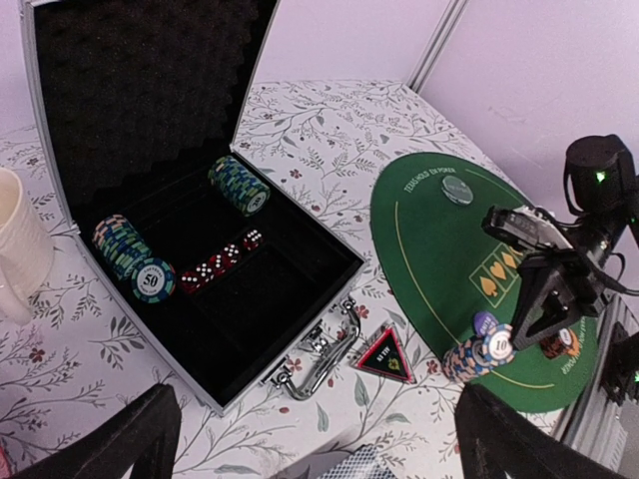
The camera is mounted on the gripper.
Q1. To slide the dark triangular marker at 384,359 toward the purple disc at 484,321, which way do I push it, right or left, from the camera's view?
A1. right

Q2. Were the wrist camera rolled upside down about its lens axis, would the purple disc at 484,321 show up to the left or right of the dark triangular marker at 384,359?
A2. left

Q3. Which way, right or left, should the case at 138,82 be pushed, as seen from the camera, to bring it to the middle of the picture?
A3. right

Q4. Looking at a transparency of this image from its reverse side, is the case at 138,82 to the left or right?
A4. right

